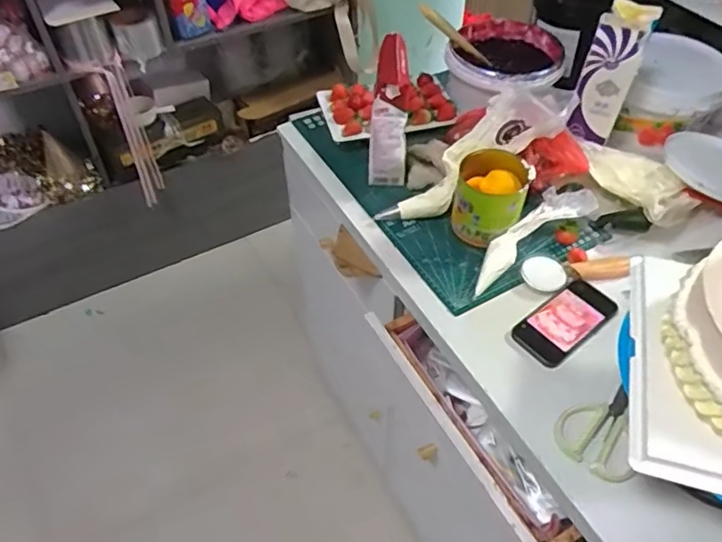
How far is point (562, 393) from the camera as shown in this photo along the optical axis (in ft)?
2.395

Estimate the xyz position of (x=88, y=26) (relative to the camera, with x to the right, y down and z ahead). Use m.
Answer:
(-0.642, -0.577, 1.381)

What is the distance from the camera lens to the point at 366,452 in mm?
1599

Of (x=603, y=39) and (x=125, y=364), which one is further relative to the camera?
(x=125, y=364)

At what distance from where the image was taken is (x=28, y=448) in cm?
173.5

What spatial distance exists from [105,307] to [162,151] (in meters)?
0.540

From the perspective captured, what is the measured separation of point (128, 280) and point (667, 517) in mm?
1639

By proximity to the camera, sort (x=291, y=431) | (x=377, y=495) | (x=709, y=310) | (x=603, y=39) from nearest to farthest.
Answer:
(x=709, y=310) → (x=603, y=39) → (x=377, y=495) → (x=291, y=431)

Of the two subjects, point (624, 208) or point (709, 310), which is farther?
point (624, 208)

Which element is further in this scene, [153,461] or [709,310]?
[153,461]

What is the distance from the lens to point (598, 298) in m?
0.819

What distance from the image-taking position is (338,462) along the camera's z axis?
1.616m

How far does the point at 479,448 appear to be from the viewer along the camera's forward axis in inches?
30.61

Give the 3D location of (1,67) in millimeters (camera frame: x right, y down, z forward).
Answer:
(-828, -469, 1348)

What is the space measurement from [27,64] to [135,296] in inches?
29.75

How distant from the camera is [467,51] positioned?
1069mm

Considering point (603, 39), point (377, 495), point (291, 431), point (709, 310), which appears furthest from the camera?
point (291, 431)

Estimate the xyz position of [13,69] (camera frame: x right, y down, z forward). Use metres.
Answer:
(-0.801, -0.464, 1.353)

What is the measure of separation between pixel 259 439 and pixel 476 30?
124.0 cm

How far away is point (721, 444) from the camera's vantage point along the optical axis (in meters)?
0.548

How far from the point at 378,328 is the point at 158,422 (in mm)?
1191

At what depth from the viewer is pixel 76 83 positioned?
153.1 centimetres

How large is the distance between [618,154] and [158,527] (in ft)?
4.852
